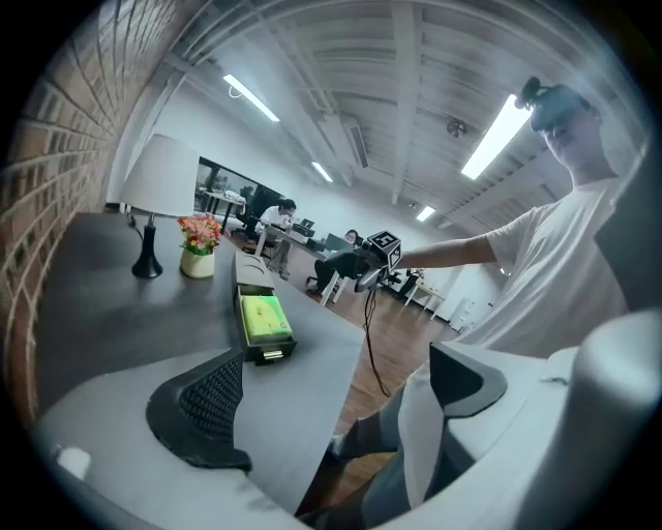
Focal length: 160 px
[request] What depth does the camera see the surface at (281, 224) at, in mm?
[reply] 1959 millimetres.
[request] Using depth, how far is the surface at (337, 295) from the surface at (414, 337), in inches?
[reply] 64.8 inches.
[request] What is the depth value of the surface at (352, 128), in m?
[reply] 1.928 metres.
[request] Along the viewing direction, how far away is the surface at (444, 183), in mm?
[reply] 2414 millimetres.
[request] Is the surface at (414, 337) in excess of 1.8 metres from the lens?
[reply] Yes.
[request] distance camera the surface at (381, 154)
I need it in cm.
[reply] 269.2 centimetres.
